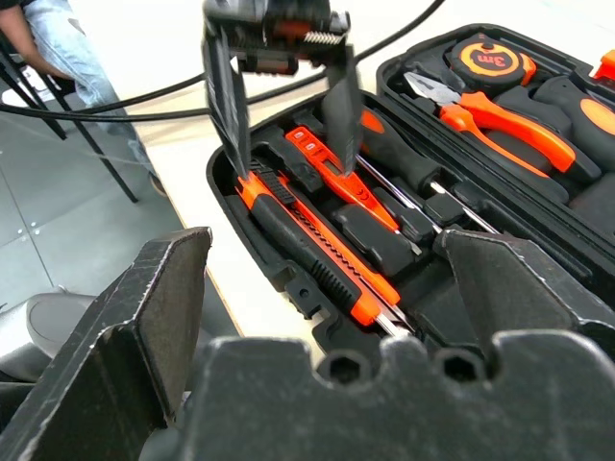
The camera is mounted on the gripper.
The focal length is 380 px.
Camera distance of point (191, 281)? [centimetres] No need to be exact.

approximately 9 cm

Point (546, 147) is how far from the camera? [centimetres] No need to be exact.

approximately 25 cm

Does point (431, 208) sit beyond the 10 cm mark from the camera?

yep

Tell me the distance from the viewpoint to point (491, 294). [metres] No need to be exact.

approximately 0.08 m

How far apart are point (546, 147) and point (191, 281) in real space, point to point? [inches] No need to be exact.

approximately 10 in

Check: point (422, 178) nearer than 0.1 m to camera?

nope

